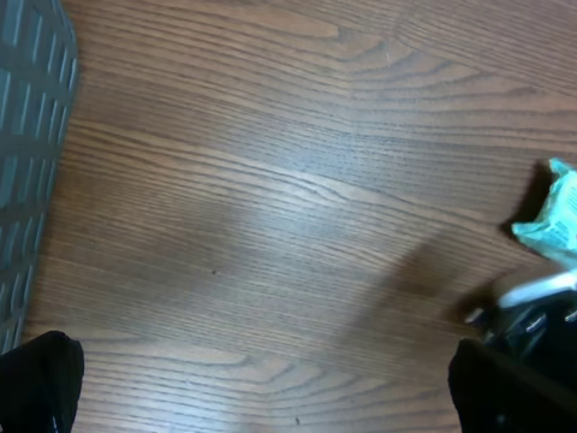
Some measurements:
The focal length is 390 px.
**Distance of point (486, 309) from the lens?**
Around 0.37 m.

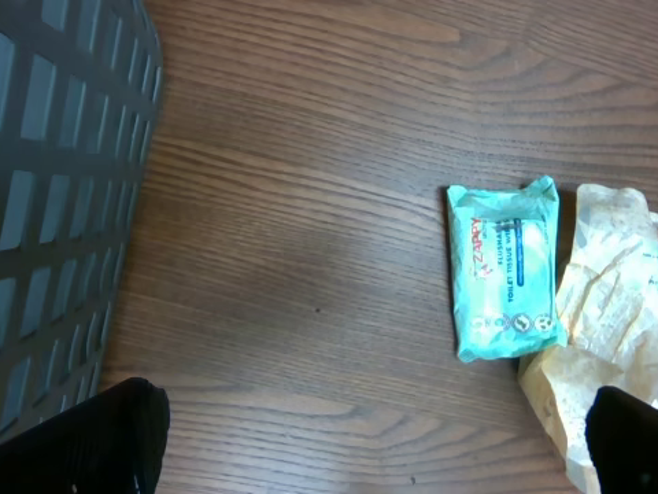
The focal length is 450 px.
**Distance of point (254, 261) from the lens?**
Around 0.32 m.

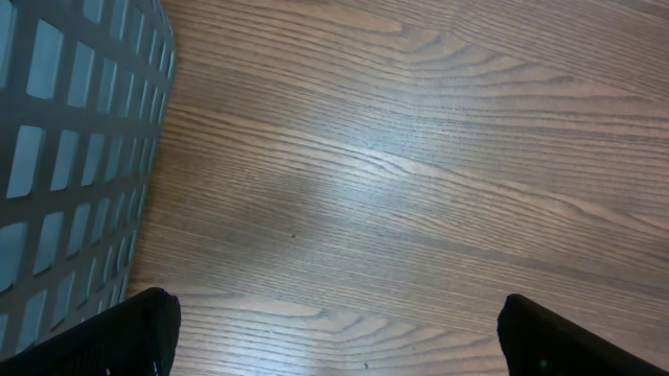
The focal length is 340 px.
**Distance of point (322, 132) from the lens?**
Around 0.32 m.

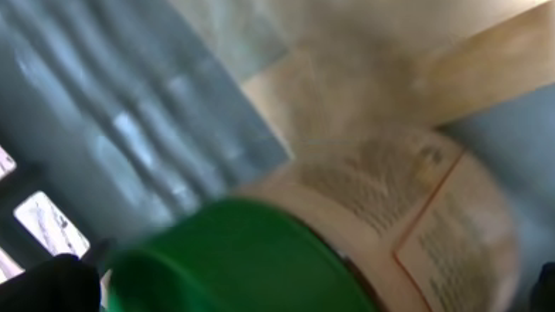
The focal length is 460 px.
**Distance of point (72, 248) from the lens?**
Around 0.16 m.

